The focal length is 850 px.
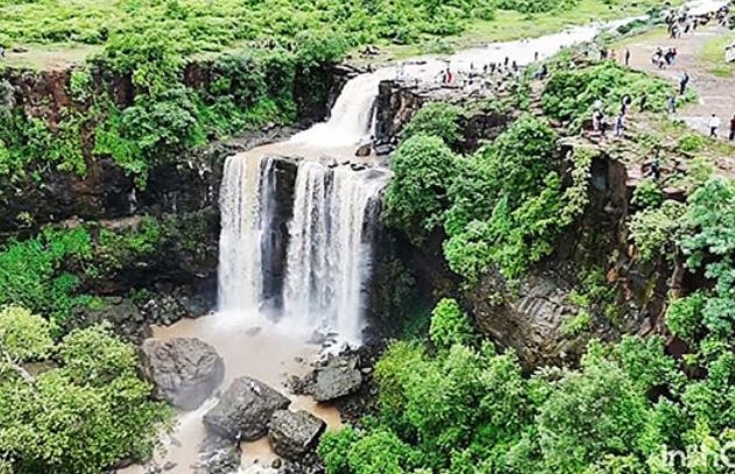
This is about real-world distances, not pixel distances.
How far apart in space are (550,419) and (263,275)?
59.2 feet

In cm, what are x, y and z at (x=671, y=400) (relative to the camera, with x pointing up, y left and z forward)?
(-320, -597, 1669)

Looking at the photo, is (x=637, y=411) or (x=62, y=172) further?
(x=62, y=172)

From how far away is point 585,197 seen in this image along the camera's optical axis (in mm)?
21062

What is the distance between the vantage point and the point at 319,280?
3078cm

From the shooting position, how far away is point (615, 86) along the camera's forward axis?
2691 cm

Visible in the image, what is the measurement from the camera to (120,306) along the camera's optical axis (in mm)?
31750

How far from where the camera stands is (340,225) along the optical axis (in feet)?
96.9

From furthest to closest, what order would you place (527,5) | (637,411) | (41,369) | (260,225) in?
(527,5)
(260,225)
(41,369)
(637,411)

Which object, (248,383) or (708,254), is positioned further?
(248,383)

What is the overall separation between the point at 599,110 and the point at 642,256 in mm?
6617

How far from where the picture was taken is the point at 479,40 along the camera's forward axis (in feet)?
142

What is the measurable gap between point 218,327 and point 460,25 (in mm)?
22693

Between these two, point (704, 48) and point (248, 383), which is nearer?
point (248, 383)

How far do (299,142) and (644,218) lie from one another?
1786 cm

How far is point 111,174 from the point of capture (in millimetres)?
32594

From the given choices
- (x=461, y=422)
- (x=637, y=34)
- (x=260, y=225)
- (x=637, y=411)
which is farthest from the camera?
(x=637, y=34)

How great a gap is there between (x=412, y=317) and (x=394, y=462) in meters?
7.66

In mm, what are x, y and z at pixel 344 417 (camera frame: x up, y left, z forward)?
(-5490, 708, 25859)

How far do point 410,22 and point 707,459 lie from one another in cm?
3460

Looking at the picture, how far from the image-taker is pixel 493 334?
23.0m

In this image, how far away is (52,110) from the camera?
105ft

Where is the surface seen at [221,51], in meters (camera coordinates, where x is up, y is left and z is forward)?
(7.92, 6.22, 36.34)
